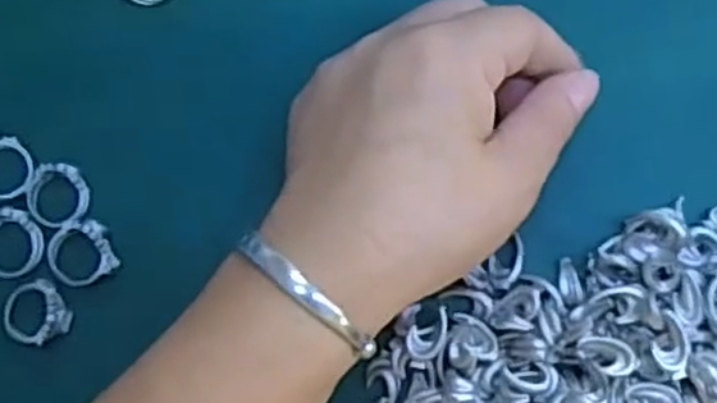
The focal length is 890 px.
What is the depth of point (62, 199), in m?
0.302
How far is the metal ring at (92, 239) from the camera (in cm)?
30.4
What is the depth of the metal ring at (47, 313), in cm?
30.3
